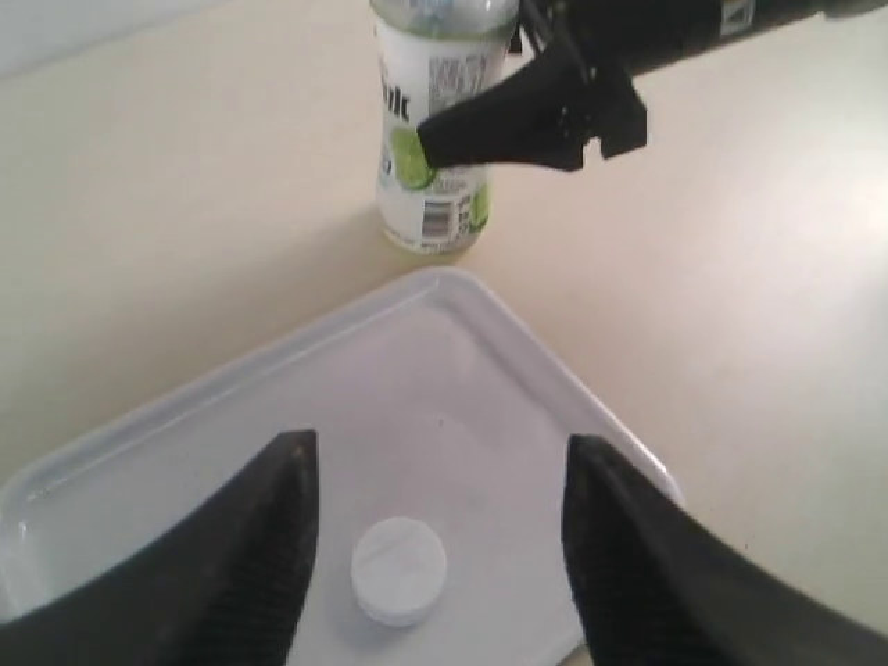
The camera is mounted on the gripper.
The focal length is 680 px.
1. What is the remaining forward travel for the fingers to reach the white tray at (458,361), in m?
around 0.205 m
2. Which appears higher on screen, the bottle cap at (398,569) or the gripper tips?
the gripper tips
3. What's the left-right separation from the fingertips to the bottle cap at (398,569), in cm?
left 1.8 cm
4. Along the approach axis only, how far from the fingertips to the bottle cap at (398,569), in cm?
around 11.4 cm
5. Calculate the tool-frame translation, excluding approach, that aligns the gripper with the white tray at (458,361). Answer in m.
right 0.007 m and down 0.074 m
